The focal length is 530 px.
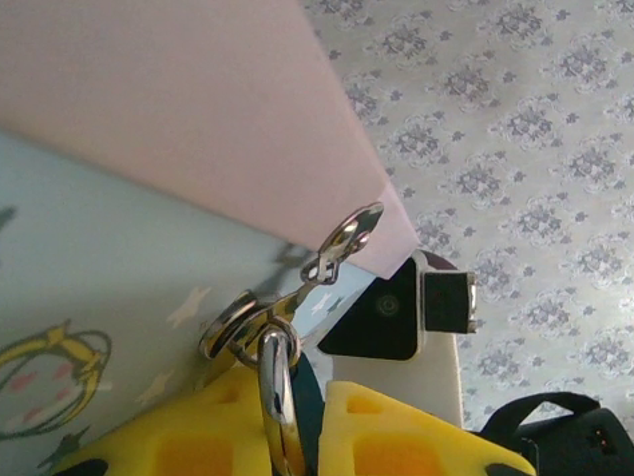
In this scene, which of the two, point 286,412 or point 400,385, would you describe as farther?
point 400,385

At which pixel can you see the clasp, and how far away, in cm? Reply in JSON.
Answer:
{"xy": [339, 249], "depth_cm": 8.4}

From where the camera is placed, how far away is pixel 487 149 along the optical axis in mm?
623

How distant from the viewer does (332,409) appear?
0.079 m

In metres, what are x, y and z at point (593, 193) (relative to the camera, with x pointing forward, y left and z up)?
(0.627, -0.323, 0.053)

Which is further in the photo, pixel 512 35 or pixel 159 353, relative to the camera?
pixel 512 35

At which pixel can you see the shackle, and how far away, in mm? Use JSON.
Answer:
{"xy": [278, 399], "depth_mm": 71}

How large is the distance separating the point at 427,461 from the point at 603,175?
0.643 meters

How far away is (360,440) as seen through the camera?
0.070 meters

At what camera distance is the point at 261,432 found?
7.3 cm

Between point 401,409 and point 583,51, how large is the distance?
63.9 centimetres

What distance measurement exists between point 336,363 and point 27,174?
191mm

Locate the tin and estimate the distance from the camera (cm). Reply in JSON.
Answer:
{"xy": [16, 333], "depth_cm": 4.3}

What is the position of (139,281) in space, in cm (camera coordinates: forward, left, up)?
(5.1, 1.8, -0.4)

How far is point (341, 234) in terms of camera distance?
80 millimetres

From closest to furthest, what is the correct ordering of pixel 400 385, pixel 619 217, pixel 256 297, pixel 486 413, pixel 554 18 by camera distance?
1. pixel 256 297
2. pixel 400 385
3. pixel 554 18
4. pixel 619 217
5. pixel 486 413

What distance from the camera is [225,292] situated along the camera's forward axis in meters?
0.067

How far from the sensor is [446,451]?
7.1 cm

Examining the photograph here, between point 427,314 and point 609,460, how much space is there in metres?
0.107

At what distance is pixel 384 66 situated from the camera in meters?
0.610
